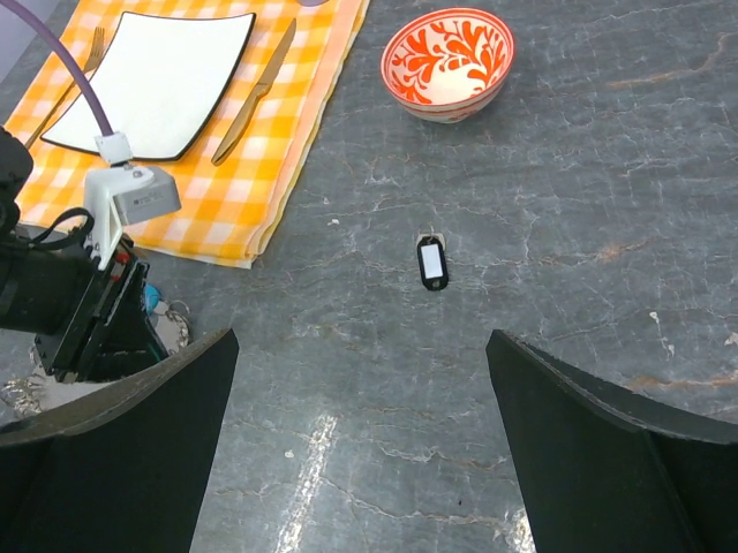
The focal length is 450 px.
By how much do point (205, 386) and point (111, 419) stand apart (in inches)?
1.75

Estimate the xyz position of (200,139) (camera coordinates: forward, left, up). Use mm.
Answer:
(494, 184, 152)

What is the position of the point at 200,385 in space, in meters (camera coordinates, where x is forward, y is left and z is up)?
(0.118, 0.044, -0.028)

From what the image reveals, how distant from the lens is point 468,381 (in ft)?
1.096

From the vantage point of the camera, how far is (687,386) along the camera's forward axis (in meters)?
0.299

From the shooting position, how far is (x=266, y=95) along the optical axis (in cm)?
50.1

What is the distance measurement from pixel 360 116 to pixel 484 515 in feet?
1.217

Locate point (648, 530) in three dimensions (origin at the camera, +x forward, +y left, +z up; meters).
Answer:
(0.068, -0.043, -0.039)

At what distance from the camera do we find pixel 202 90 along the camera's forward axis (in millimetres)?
511

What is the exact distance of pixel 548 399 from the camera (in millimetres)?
103

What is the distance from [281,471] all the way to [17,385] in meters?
0.292

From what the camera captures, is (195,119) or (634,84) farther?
(195,119)

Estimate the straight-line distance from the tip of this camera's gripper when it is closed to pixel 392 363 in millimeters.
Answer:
211

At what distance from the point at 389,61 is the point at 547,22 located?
0.578 ft

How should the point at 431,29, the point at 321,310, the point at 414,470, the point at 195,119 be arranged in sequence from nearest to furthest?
the point at 414,470
the point at 321,310
the point at 431,29
the point at 195,119

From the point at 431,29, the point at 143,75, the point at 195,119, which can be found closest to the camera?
the point at 431,29

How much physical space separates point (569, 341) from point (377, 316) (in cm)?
14.6

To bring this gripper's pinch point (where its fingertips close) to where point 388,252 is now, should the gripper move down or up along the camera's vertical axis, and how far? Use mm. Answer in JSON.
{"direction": "up", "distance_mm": 42}

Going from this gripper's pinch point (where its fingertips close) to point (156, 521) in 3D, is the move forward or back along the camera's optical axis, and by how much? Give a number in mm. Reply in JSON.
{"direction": "back", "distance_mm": 55}

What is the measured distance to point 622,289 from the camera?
1.091 ft

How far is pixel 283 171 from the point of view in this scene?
0.449m

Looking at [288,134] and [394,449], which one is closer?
[394,449]

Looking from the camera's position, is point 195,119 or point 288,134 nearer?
point 288,134

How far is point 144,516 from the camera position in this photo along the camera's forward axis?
9.0 centimetres

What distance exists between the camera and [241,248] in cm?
41.6

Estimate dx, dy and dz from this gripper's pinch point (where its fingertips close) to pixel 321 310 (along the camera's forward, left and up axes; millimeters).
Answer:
(237, 37, -7)

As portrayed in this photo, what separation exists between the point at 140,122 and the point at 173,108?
0.044 metres
